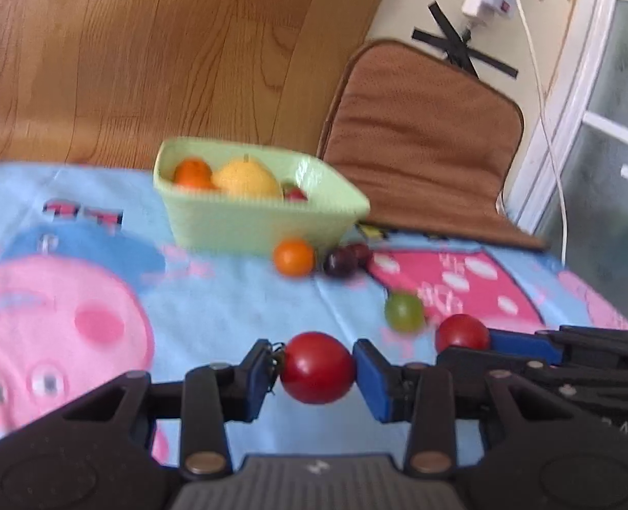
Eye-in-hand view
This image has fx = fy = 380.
I'd like the distance from the camera to the point at (125, 304). Report lengths in centimeters. A rough figure will do. Answer in a sentence.
=> The distance between the camera and the point at (125, 304) comes out to 21 cm.
The point at (263, 178) or the point at (526, 120): which one is nearer the camera? Answer in a sentence.
=> Comparing how far the point at (263, 178) and the point at (526, 120) are from the camera, the nearer is the point at (263, 178).
Determine whether the point at (168, 229) is located at a distance greater than 20 cm from the camera. Write 1 for yes and 0 for no.
=> 1
Depth to the point at (567, 421), please. Report lengths in centimeters. A rough figure will do. Answer in a sentence.
=> Measured from the camera, the point at (567, 421) is 6 cm away.
